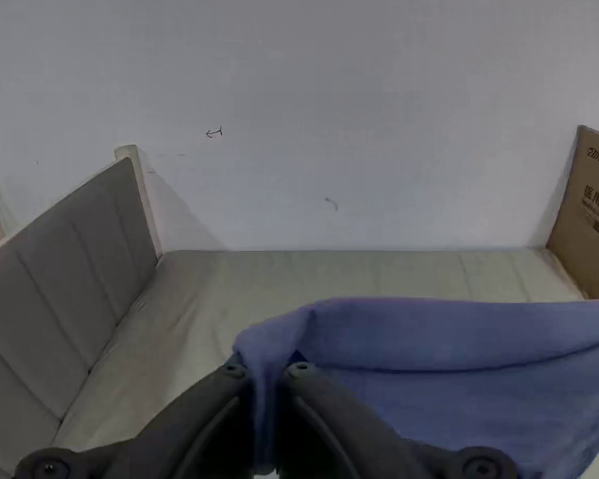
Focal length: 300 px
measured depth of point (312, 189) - 87.2 cm
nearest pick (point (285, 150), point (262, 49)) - point (262, 49)
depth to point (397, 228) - 94.3 cm
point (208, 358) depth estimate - 60.4 cm
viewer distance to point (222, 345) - 63.6 cm
